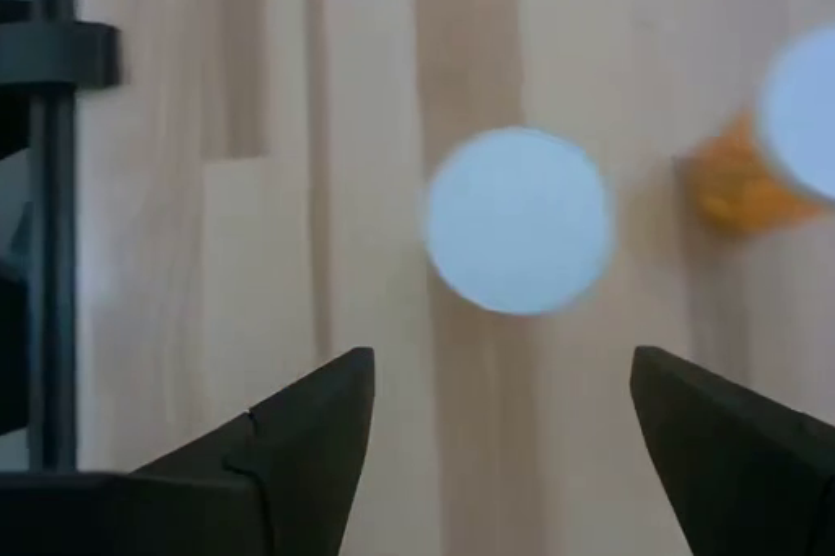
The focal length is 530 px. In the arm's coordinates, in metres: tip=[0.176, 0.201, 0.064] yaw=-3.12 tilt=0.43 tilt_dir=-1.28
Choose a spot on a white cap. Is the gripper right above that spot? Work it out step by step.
White cap: pixel (520, 225)
Spot straight below the gripper: (509, 341)
Error right in the image ≈ 0.003 m
Error up in the image ≈ 0.032 m
Image right, in the arm's axes = (cos(yaw), sin(yaw)) = (cos(-3.12), sin(-3.12)) = (-1.000, -0.022)
Image up, in the arm's axes = (-sin(yaw), cos(yaw)) = (0.022, -1.000)
Move = error right × image right + error up × image up = 0.003 × (-1.000, -0.022) + 0.032 × (0.022, -1.000) = (-0.002, -0.032) m
Goal = tip + move = (0.176, 0.201) + (-0.002, -0.032) = (0.174, 0.169) m
Length of the move = √((-0.002)² + (-0.032)²) = 0.032 m
Lined up (within 0.02 m)? 0.032 ≥ 0.02, so no
